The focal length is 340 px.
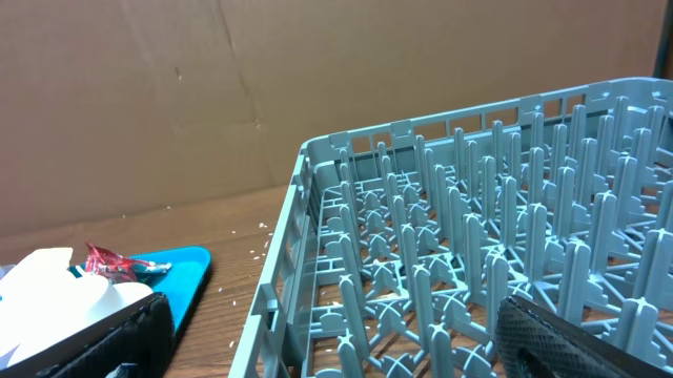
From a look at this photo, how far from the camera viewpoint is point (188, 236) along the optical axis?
542mm

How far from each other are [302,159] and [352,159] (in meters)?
0.10

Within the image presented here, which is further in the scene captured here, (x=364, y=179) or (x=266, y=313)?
(x=364, y=179)

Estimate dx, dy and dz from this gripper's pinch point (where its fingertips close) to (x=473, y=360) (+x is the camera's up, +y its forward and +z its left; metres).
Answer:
(-0.084, 0.137, -0.096)

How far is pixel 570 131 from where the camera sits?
485mm

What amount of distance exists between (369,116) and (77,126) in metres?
0.52

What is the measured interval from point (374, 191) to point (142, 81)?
0.42m

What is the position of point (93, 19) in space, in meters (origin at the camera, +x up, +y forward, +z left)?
(0.258, 0.518, 0.369)

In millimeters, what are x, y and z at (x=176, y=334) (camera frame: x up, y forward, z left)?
(-153, 352, 163)

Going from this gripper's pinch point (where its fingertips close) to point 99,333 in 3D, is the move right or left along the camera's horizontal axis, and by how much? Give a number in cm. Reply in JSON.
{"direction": "left", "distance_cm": 4.8}

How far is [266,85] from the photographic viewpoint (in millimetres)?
563

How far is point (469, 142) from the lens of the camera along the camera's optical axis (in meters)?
0.46

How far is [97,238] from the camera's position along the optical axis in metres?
0.61

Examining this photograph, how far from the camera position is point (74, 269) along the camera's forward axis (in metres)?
0.45

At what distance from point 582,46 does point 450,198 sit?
406mm

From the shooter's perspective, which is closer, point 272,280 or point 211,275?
point 272,280

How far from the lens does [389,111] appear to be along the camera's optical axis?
0.58 meters

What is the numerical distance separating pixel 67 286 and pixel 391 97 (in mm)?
494

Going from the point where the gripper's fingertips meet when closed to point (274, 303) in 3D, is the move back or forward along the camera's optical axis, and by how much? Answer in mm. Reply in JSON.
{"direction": "forward", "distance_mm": 145}

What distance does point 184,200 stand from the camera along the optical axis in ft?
2.17

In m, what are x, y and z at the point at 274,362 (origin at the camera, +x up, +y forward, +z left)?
(-0.113, 0.218, 0.038)

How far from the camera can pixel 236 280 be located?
415 millimetres

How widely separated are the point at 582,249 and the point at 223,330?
321 millimetres

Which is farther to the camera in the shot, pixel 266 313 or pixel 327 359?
pixel 327 359

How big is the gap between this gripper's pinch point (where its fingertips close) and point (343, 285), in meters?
0.15

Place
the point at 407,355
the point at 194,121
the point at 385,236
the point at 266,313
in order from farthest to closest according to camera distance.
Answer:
the point at 194,121 → the point at 385,236 → the point at 407,355 → the point at 266,313

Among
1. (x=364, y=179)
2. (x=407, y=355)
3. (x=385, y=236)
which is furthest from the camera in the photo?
(x=364, y=179)
